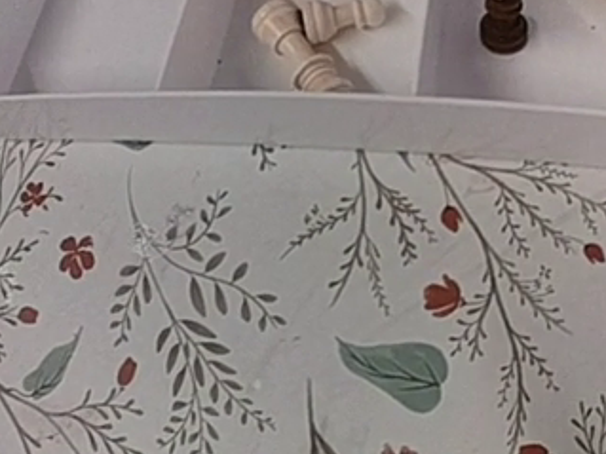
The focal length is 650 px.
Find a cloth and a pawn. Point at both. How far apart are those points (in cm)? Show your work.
Cloth: pixel (82, 367), depth ≈ 19.9 cm
Pawn: pixel (323, 18), depth ≈ 20.7 cm
Difference across the image ≈ 14.3 cm
Depth difference = 20.7 - 19.9 = 0.8 cm
Straight-line distance = sqrt(difference across the image^2 + depth difference^2) = sqrt(14.3^2 + 0.8^2) = 14.3 cm
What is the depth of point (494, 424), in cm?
17.6
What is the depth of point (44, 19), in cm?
24.9
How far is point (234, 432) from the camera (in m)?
0.18
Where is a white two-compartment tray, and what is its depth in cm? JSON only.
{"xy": [109, 27], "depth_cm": 24.0}
